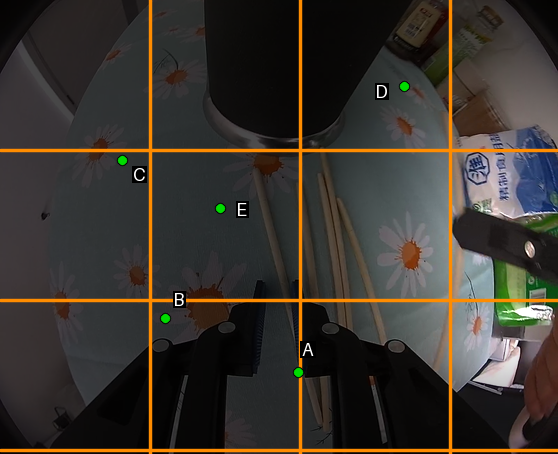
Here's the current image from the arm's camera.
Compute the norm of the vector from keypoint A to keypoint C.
8.0 inches
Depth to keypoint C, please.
5.0 inches
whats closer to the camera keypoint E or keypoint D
Keypoint E
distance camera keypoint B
4.6 inches
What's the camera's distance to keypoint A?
4.9 inches
